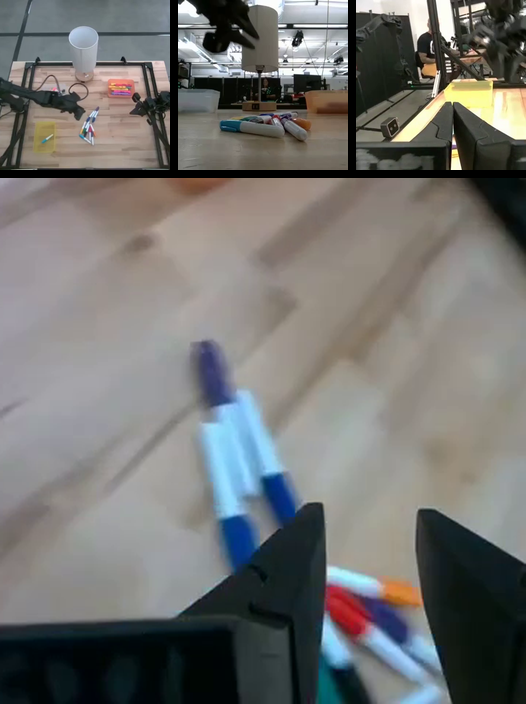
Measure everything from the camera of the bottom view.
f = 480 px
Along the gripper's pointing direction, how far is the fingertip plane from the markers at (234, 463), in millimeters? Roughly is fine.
That'd be 138 millimetres.
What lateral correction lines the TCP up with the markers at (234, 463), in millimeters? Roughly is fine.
64 millimetres left.
